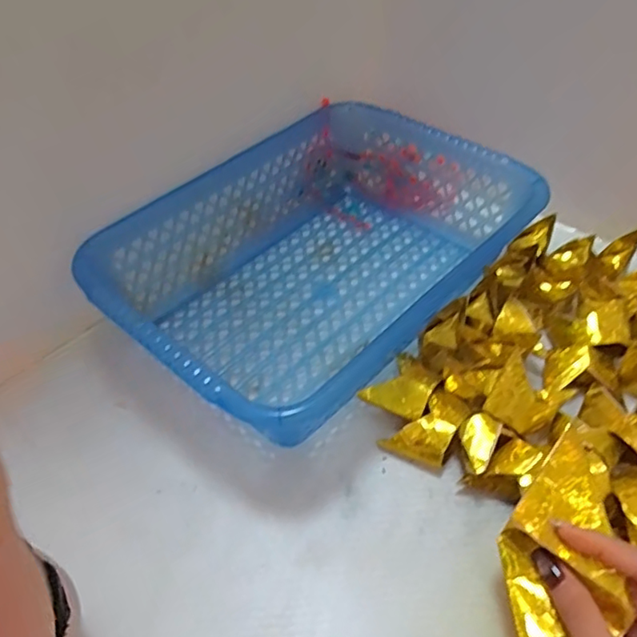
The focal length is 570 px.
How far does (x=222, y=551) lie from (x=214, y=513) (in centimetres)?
2.5

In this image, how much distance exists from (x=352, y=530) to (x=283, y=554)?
0.146ft

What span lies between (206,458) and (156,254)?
0.17 metres

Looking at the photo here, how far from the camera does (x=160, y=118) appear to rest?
32.3 cm

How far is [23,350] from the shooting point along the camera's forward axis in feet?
1.46

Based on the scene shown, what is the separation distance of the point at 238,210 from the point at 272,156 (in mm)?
58

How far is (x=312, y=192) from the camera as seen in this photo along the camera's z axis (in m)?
0.57

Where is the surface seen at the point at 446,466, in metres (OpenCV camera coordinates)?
(0.086, 0.100, 0.381)

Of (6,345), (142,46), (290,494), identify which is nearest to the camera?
(142,46)

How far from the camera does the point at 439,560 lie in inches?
13.44

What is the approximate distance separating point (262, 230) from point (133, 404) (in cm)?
20.2

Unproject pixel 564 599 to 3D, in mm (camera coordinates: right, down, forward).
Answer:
(120, 137, 278)

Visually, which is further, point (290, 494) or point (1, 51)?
point (290, 494)

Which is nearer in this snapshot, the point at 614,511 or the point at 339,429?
the point at 614,511

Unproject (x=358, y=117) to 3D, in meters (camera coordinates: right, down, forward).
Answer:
(0.038, -0.193, 0.546)

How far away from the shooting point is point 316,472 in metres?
0.38

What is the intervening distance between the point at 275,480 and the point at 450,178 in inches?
12.35

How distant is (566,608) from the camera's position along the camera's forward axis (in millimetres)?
275

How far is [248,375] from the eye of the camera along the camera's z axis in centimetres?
43.1

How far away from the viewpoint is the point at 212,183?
0.48 metres

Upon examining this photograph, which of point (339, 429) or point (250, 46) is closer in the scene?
point (250, 46)

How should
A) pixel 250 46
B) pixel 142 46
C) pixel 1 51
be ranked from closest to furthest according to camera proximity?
pixel 1 51 < pixel 142 46 < pixel 250 46

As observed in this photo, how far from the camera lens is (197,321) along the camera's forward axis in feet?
1.55
